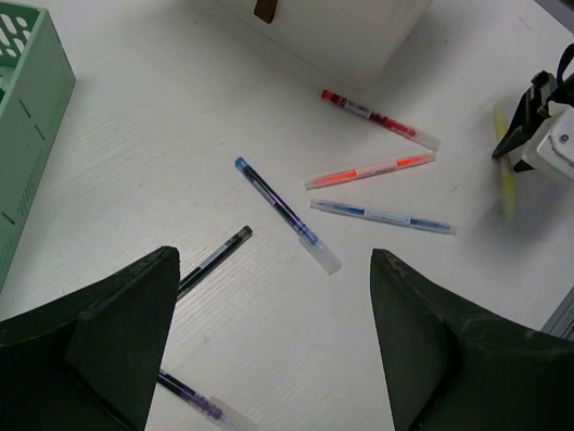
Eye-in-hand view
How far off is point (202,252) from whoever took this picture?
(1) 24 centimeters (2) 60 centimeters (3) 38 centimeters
3
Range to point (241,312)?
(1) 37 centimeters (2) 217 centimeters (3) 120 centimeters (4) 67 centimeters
1
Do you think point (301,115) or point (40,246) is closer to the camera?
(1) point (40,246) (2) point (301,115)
1
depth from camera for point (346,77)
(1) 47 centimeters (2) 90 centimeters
1
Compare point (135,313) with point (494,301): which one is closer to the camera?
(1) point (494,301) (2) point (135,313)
2
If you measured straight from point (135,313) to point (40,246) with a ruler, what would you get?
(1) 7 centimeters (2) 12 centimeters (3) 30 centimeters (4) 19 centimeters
3
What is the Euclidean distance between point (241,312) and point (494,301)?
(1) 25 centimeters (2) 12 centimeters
1
